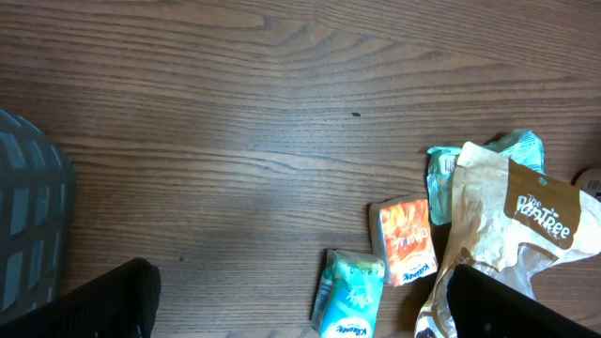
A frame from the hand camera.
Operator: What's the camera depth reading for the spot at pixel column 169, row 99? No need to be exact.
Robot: roughly 10in
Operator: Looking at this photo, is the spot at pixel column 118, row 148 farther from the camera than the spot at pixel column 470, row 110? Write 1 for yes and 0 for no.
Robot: 0
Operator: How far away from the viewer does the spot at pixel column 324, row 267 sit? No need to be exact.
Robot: roughly 11in
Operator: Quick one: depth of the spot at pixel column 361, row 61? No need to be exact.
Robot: roughly 12in
